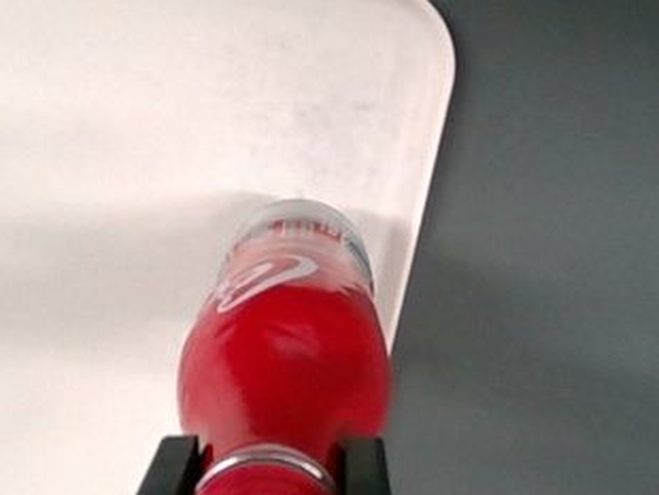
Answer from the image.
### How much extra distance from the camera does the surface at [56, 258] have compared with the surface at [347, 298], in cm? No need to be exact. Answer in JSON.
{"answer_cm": 15}

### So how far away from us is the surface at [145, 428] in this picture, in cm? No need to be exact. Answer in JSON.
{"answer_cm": 36}

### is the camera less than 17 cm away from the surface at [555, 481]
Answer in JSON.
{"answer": false}

